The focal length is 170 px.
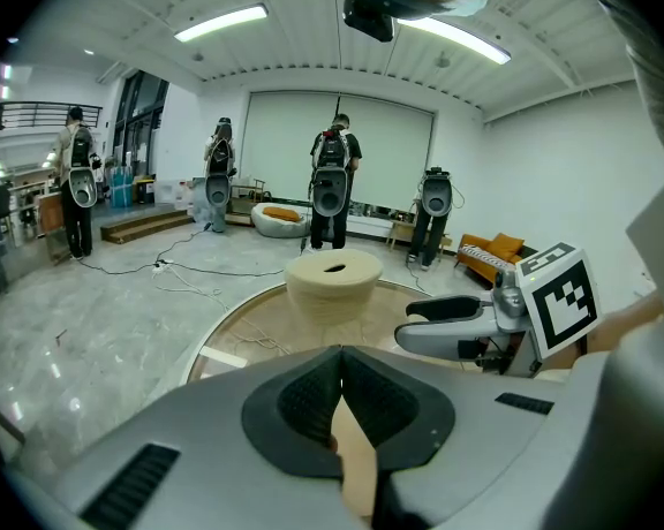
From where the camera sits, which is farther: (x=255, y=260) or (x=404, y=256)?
(x=404, y=256)

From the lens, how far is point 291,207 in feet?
10.263

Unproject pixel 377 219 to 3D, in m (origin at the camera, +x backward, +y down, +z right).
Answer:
(-3.055, -0.841, 0.835)

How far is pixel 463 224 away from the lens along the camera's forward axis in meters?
2.839

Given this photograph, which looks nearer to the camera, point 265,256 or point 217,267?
point 217,267

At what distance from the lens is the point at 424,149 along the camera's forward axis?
2.662 m

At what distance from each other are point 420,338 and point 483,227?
13.126 ft

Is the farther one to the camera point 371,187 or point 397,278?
point 371,187

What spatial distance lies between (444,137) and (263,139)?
11.618ft

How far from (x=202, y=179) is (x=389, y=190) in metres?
3.658

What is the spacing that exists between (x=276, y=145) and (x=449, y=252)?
13.574 feet

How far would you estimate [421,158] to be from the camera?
2.739m

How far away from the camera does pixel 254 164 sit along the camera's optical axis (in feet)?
10.498

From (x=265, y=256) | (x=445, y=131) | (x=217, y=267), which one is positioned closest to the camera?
(x=217, y=267)

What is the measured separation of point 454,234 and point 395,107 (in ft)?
8.905

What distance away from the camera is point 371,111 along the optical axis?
256.1 centimetres

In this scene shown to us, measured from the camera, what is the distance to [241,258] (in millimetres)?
1634

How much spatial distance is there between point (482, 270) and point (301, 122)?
4.038 metres

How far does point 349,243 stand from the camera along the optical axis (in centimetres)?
274.0

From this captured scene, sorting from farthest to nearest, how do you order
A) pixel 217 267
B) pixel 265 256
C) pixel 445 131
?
pixel 445 131 → pixel 265 256 → pixel 217 267

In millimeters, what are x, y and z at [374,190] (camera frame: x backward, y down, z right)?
(-3094, -1427, 799)

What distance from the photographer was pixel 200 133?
9.080 ft

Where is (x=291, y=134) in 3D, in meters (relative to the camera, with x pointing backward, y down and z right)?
(-2.926, -2.614, -0.832)
